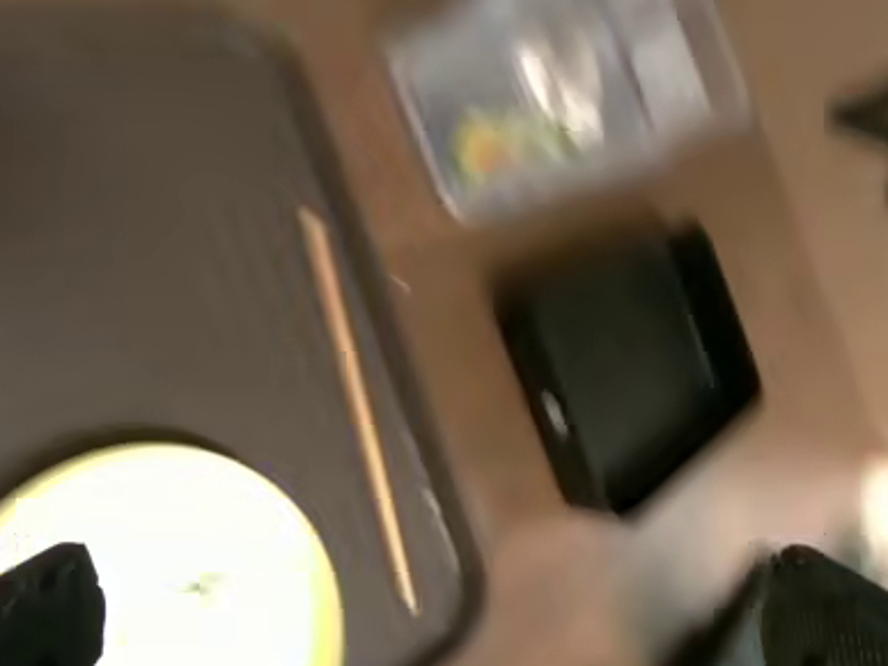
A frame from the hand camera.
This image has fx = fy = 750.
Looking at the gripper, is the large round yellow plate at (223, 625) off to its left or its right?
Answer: The answer is left.
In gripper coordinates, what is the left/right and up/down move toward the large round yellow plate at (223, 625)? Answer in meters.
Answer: You'd move 0.098 meters left and 0.218 meters down.
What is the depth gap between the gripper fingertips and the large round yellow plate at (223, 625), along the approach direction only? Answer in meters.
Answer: 0.189 meters along the approach axis.
